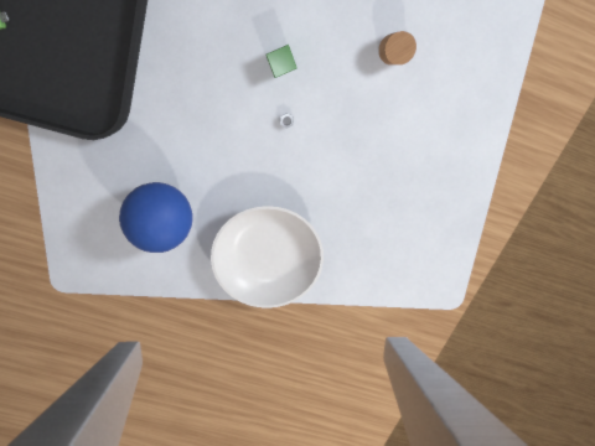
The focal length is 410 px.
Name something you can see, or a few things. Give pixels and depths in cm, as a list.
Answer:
- ball (155, 217): 36.1 cm
- nut (283, 117): 39.8 cm
- bowl (267, 257): 45.4 cm
- tray (19, 62): 36.3 cm
- cylinder (397, 48): 37.0 cm
- block (282, 61): 36.5 cm

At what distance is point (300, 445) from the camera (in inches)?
22.29

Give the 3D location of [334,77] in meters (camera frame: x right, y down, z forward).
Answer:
(0.035, -0.140, 0.395)

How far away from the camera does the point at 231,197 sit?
16.91 inches

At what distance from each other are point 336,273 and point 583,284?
1.293m

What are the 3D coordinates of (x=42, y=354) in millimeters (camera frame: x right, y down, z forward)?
(-311, 161, 481)

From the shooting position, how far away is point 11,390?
0.497 metres

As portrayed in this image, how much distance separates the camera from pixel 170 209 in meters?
0.368

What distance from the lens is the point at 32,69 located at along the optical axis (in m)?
0.366

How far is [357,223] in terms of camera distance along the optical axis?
452 millimetres

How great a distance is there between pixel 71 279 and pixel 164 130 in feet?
0.672

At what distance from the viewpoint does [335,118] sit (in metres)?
0.409

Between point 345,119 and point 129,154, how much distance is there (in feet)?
0.721

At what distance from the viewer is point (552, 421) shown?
1.619 metres
